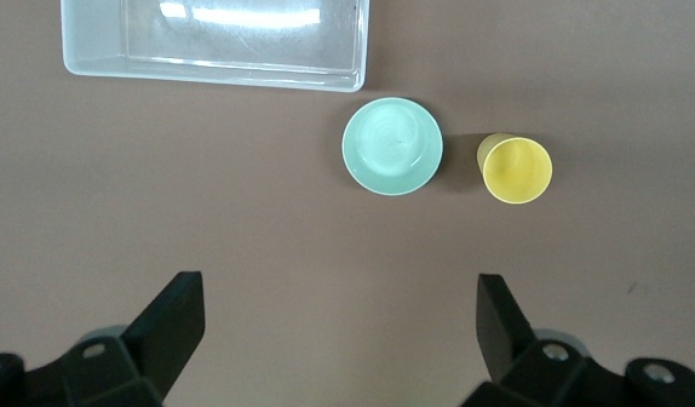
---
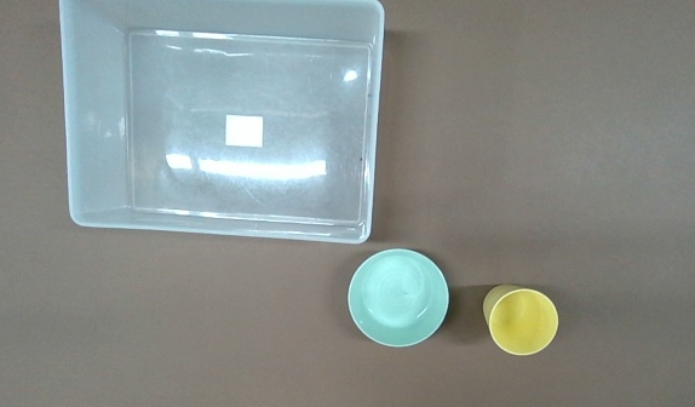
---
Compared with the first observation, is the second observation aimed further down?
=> No
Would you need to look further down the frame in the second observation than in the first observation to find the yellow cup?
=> Yes
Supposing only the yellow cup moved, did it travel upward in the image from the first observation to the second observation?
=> No
